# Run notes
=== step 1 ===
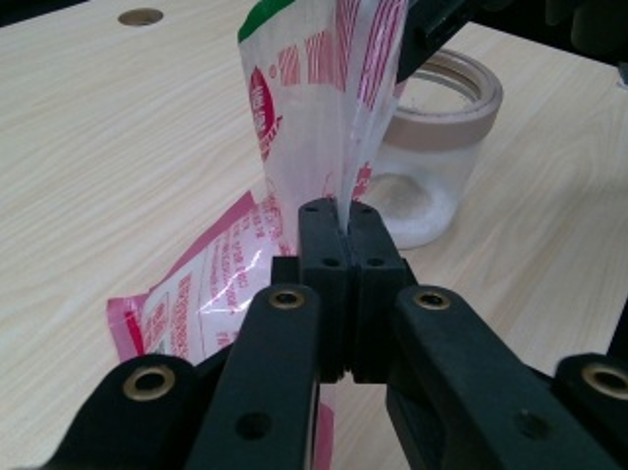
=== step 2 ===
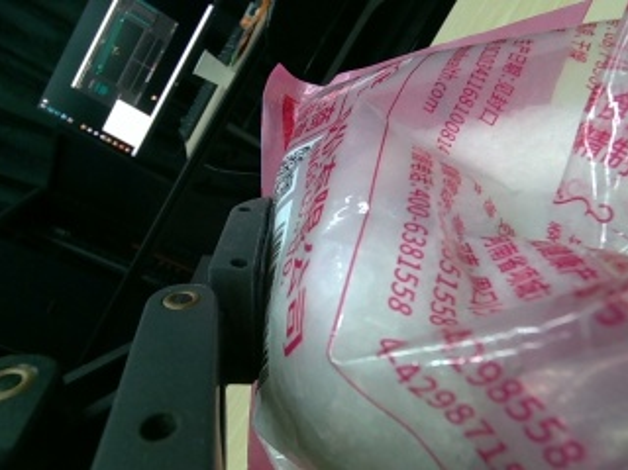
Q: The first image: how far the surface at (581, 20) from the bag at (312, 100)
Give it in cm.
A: Just about 16.3 cm.
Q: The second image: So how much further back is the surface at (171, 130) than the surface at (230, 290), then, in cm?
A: Approximately 156.8 cm.
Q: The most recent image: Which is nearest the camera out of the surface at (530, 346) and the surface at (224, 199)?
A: I'd say the surface at (530, 346).
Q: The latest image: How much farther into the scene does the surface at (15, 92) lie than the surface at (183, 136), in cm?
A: 35.1 cm farther.
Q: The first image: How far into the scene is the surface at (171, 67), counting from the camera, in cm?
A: About 39.8 cm from the camera.
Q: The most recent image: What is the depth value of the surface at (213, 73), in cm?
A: About 127.9 cm.
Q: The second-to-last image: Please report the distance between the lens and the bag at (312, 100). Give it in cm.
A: The depth is 12.3 cm.
